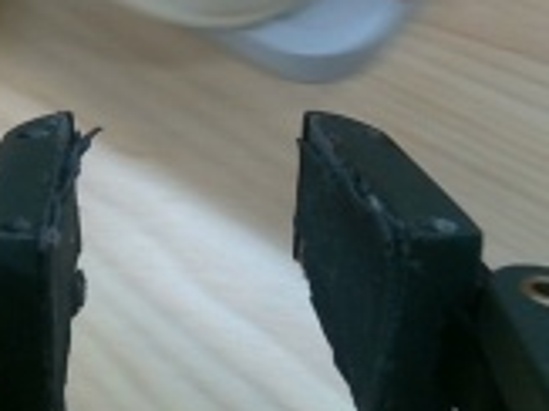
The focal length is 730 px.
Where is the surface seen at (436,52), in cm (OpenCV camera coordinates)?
(4.4, -4.3, 21.5)

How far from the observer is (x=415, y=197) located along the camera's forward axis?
0.276ft

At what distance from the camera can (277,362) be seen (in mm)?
177

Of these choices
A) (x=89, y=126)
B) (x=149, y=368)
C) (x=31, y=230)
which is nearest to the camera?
(x=31, y=230)

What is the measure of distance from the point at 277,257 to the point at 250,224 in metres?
0.011

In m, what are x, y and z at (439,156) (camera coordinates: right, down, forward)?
(0.041, -0.013, 0.200)

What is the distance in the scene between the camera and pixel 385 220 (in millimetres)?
80

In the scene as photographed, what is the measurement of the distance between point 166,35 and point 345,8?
0.182 ft

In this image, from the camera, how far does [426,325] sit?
82mm

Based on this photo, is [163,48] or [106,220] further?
[163,48]

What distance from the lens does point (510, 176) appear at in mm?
196

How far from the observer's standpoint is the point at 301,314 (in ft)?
0.598

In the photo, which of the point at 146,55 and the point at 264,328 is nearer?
the point at 264,328

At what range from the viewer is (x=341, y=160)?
9.2cm

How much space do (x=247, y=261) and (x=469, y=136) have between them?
0.066 metres

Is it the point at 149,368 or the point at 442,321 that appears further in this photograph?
the point at 149,368

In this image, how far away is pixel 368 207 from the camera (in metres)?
0.083

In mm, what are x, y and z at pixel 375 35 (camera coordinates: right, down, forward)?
(27, -46, 204)

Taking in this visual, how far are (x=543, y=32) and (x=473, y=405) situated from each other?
0.161 m

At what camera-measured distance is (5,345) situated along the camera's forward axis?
0.074m

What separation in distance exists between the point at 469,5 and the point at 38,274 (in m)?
0.182

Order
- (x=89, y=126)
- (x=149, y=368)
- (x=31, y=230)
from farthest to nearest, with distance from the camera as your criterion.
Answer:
1. (x=89, y=126)
2. (x=149, y=368)
3. (x=31, y=230)

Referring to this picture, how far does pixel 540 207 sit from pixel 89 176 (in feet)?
0.379
